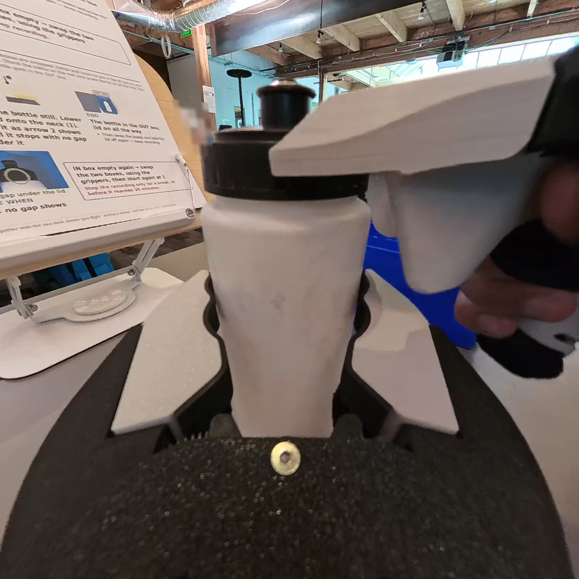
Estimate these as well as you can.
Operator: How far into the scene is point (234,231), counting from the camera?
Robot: 79 millimeters
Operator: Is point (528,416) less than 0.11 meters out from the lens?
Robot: nope
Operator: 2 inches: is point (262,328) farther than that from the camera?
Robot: yep
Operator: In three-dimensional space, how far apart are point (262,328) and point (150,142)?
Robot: 335 millimeters
